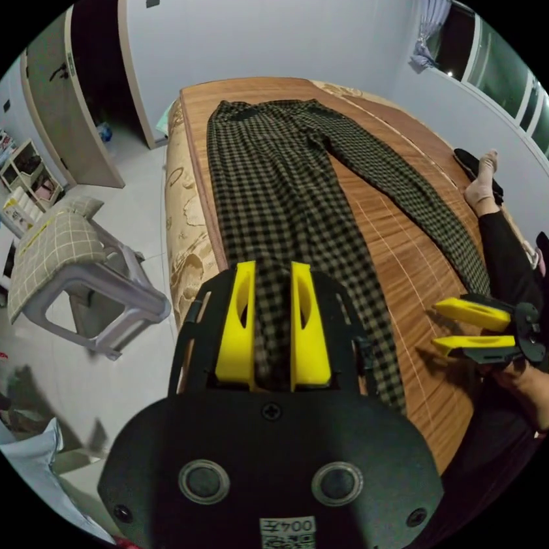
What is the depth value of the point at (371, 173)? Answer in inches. That's 15.5 in.
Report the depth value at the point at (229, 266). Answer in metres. Close to 0.253 m.
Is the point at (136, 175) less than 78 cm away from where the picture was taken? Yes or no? No.
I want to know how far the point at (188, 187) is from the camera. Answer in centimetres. Depth: 32.9 cm.
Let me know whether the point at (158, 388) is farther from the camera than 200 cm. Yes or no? No.
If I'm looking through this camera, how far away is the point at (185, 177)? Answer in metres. Roughly 0.347 m.
